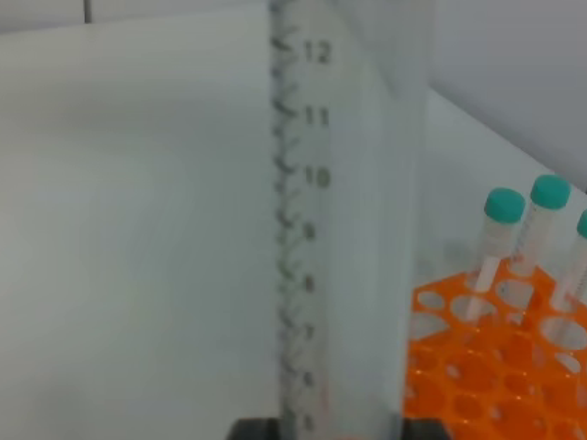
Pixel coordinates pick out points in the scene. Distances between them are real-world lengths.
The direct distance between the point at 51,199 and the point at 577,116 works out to 0.44 metres.
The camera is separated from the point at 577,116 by 0.75 metres.
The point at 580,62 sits 0.73 metres from the camera.
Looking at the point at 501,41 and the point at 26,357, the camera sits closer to the point at 26,357.
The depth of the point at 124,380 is 0.48 metres.
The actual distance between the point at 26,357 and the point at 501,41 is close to 0.53 metres.
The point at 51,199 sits 0.61 metres from the camera.
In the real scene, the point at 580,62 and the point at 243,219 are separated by 0.33 metres, point to point.
